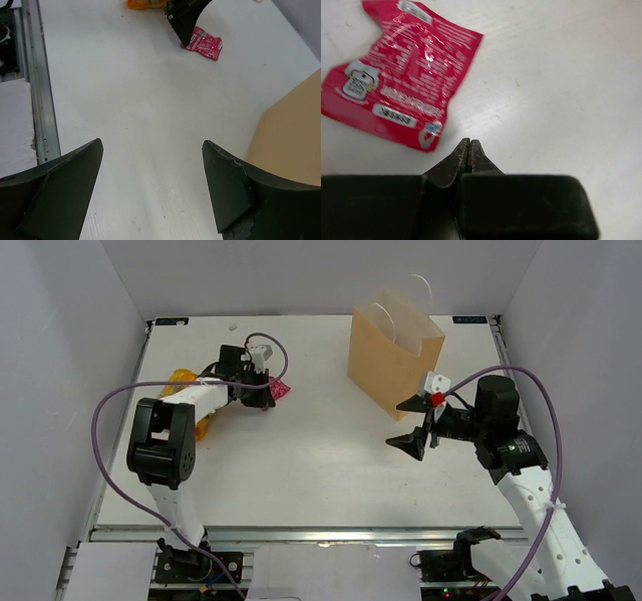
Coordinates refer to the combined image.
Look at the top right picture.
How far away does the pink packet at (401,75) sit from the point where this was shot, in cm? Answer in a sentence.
The z-distance from the camera to the pink packet at (401,75) is 14.2 cm.
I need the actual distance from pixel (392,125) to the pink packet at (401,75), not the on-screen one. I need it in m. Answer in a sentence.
Measured in 3D, the distance from pixel (392,125) to the pink packet at (401,75) is 0.039 m.
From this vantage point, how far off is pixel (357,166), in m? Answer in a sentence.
The z-distance from the camera to pixel (357,166) is 0.152 m.
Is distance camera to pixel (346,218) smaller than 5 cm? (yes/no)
Yes.
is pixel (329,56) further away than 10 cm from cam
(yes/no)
Yes.
